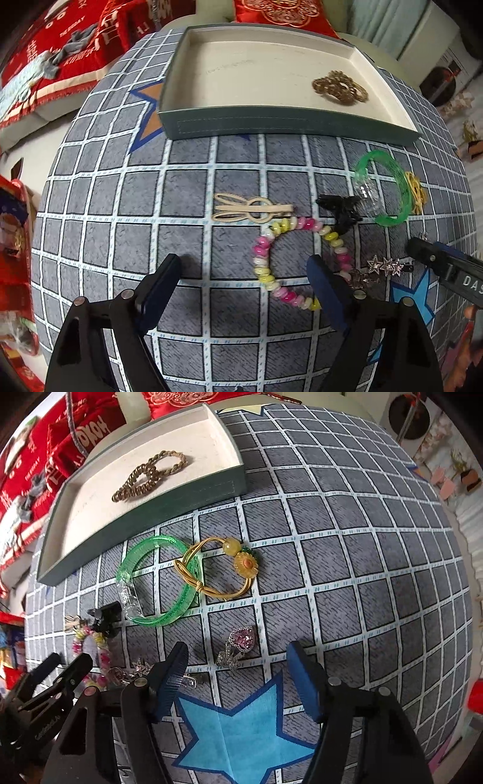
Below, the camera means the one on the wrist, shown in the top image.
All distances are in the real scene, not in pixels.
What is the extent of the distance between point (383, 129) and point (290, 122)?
106 mm

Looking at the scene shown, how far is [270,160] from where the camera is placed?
0.145 metres

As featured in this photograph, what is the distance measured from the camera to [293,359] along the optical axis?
0.101 meters

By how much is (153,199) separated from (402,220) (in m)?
0.218

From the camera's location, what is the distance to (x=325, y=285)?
0.084 m

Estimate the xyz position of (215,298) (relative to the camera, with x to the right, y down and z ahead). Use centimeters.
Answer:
(-1.9, 6.2, 11.3)

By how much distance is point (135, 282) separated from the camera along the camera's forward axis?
0.111m

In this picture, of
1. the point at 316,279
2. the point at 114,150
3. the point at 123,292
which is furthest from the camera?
the point at 114,150

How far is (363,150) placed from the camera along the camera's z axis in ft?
0.518

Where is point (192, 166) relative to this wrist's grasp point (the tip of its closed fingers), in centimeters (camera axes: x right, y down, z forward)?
(-4.0, -6.5, 0.9)

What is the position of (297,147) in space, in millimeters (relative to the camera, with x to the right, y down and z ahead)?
(46, -51, 150)

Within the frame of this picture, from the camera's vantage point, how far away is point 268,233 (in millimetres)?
125

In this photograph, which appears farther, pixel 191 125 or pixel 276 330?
pixel 191 125

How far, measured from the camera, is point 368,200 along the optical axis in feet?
0.437

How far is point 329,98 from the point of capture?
17.0 cm

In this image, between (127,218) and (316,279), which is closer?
(316,279)

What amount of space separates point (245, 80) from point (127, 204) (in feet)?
0.552

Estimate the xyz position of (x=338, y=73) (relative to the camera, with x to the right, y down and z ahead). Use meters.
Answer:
(0.132, -0.184, 0.183)

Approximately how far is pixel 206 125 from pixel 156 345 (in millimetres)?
173

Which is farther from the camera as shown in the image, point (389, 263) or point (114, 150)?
point (114, 150)

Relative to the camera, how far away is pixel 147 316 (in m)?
0.063

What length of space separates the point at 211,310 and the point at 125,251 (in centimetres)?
7.7

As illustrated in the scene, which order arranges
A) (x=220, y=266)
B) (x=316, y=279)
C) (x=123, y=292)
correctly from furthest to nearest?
(x=220, y=266) → (x=316, y=279) → (x=123, y=292)

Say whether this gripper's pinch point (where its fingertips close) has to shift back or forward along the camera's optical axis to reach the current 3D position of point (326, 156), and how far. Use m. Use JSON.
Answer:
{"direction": "forward", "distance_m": 0.019}

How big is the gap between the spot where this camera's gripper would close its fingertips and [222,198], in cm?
4.3

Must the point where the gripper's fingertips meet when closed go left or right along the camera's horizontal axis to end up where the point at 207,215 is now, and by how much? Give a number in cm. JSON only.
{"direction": "left", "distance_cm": 2.5}

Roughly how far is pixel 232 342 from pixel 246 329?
0.014 metres
